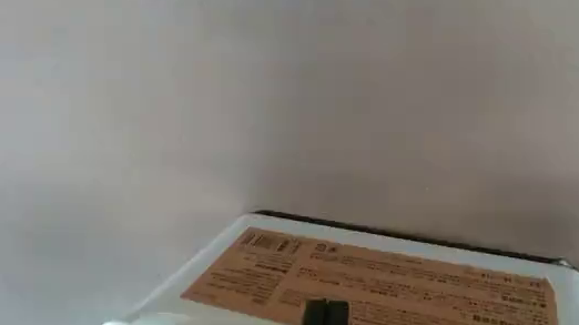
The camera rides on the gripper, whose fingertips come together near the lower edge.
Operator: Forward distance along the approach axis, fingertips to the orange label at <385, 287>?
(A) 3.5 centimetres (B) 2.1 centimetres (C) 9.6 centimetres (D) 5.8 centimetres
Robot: A
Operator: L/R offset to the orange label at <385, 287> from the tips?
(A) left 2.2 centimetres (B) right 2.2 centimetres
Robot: B
